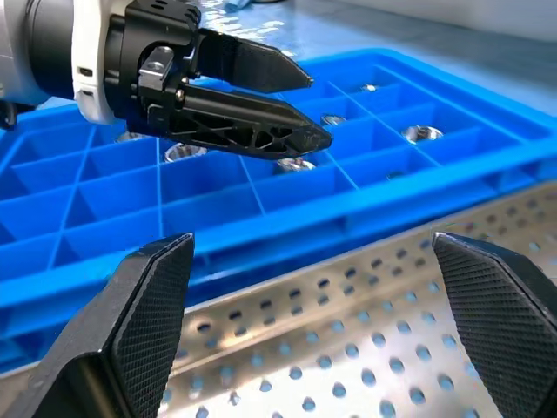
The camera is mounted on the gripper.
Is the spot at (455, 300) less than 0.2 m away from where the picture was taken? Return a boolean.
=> true
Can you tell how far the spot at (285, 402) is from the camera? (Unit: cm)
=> 15.4 cm
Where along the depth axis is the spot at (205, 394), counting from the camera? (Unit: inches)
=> 6.2 in
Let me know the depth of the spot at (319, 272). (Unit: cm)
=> 16.4 cm
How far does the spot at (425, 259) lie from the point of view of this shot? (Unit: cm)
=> 19.1 cm
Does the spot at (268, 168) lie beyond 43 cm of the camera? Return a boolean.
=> false
